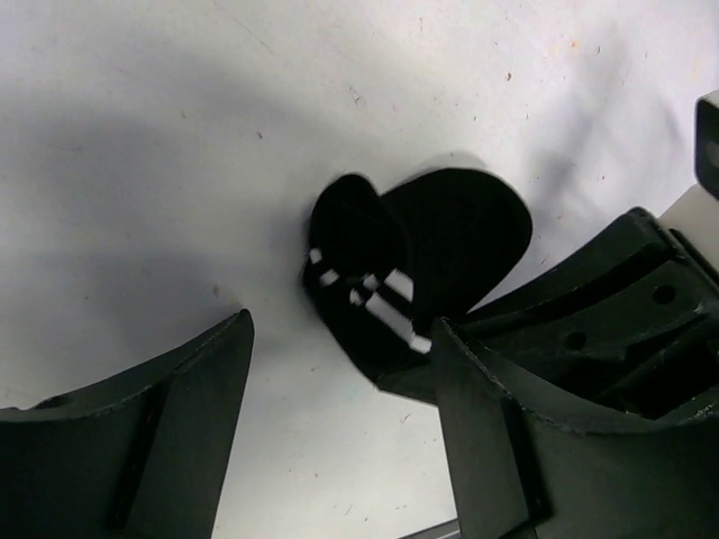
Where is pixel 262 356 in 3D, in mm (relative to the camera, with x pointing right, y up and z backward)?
(-36, -32, -168)

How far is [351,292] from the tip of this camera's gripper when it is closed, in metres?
0.021

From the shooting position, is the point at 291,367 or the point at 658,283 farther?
the point at 291,367

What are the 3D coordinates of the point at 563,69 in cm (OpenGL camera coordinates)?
(9.3, 9.2, -19.8)

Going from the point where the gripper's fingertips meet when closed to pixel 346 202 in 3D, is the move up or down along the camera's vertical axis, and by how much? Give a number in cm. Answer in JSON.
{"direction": "up", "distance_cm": 4.2}

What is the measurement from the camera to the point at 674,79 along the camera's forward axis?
0.262 meters

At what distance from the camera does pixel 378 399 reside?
22.6cm

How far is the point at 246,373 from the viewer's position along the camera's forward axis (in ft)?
0.468

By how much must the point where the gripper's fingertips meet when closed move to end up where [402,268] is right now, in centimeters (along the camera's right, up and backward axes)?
(2.3, 1.9, -2.3)

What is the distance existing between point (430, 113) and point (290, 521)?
20.9 centimetres

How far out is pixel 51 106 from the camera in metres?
0.098

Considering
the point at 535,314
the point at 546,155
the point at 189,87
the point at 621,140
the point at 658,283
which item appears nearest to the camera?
the point at 189,87

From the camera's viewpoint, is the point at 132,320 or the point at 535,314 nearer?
the point at 132,320

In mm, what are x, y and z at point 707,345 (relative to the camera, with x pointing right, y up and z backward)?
(121, -25, -150)

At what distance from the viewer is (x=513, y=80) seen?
7.16 inches

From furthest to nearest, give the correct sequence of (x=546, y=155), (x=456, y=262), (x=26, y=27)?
(x=546, y=155)
(x=456, y=262)
(x=26, y=27)

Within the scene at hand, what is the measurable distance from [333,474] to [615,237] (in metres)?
0.176

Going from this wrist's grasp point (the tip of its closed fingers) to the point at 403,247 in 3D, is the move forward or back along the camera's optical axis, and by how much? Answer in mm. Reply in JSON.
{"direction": "forward", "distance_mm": 23}

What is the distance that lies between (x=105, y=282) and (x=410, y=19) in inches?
4.86

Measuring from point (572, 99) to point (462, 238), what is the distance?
0.091 m

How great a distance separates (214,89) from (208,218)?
0.119 ft

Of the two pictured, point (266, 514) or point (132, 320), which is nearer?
point (132, 320)

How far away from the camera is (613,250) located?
0.166 meters

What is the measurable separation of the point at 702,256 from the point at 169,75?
0.619 ft

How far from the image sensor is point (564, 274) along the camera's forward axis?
17.7 cm

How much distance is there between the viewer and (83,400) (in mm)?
75

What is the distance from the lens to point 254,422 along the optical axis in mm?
182
